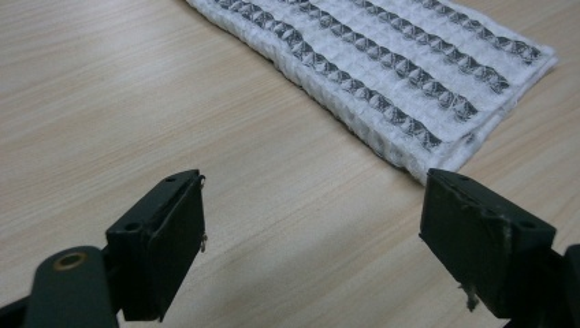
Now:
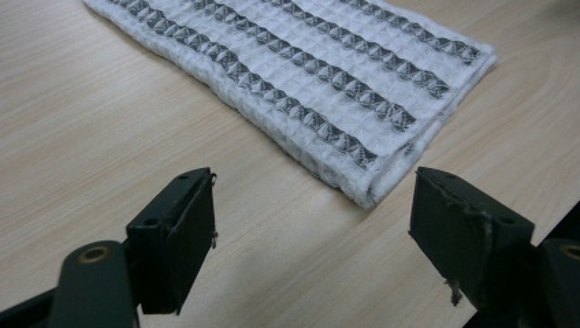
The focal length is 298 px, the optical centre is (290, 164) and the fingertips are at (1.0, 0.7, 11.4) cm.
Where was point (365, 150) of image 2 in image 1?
[430, 135]
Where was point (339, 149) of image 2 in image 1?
[406, 131]
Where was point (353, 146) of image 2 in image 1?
[418, 130]
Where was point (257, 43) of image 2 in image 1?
[320, 25]
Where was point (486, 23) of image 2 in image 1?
[545, 27]
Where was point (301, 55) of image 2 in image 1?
[364, 41]
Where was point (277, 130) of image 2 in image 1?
[345, 108]
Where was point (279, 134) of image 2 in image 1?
[347, 112]
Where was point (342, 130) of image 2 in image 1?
[407, 114]
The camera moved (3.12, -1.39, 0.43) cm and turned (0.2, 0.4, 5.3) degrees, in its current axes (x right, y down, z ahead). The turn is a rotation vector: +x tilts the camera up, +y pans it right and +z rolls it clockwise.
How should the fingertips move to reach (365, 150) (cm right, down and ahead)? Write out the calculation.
Match in image 1: (430, 135)
Lens distortion: small
Corrected for the turn = (430, 135) rotated by (-0.2, -0.4, -5.3) degrees = (424, 123)
Shift in x = 424 - 365 = 59 px
Pixels from centre = 424 - 290 = 134 px
Depth = (focal length * move right - pixels from centre * move ahead) / shift = (298 * 3.12 - 134 * 0.43) / 59 = (929.76 - 57.62) / 59 = 872.14 / 59 = 14.8 cm
Right of the camera = (x - centre x) * depth / focal length = (365 - 290) * 14.8 / 298 = 3.7 cm
Down from the camera = (y - centre y) * depth / focal length = (150 - 164) * 14.8 / 298 = -0.7 cm
From the fingertips = (right, down, depth) - fingertips = (3.7, -0.7, 14.8) - (1.0, 0.7, 11.4) = (2.7, -1.4, 3.4) cm
Is that point where the fingertips would close? no
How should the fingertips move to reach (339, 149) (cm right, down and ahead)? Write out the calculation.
Match in image 1: (406, 131)
Lens distortion: small
Corrected for the turn = (406, 131) rotated by (-0.2, -0.4, -5.3) degrees = (400, 122)
Shift in x = 400 - 339 = 61 px
Pixels from centre = 400 - 290 = 110 px
Depth = (focal length * move right - pixels from centre * move ahead) / shift = (298 * 3.12 - 110 * 0.43) / 61 = (929.76 - 47.3) / 61 = 882.46 / 61 = 14.5 cm
Right of the camera = (x - centre x) * depth / focal length = (339 - 290) * 14.5 / 298 = 2.4 cm
Down from the camera = (y - centre y) * depth / focal length = (149 - 164) * 14.5 / 298 = -0.7 cm
From the fingertips = (right, down, depth) - fingertips = (2.4, -0.7, 14.5) - (1.0, 0.7, 11.4) = (1.4, -1.4, 3.1) cm
Is that point where the fingertips would close? no
